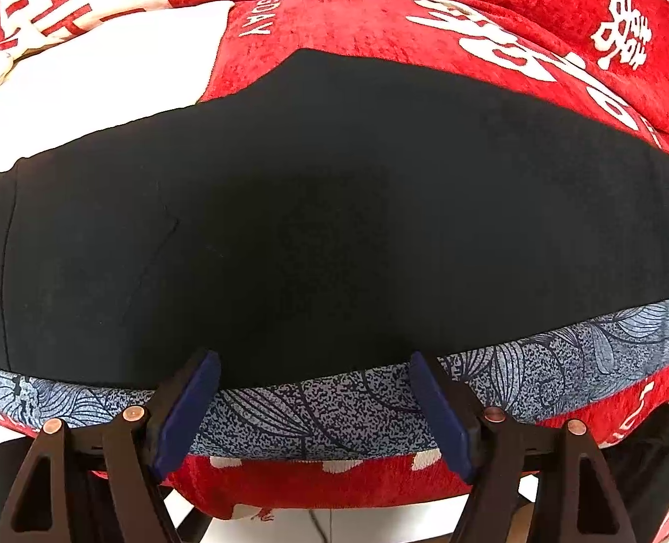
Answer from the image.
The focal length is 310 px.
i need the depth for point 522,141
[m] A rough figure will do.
0.16
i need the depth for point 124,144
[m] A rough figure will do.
0.14
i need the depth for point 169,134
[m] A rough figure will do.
0.14
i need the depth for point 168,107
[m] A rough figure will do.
0.17
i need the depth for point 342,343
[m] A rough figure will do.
0.11
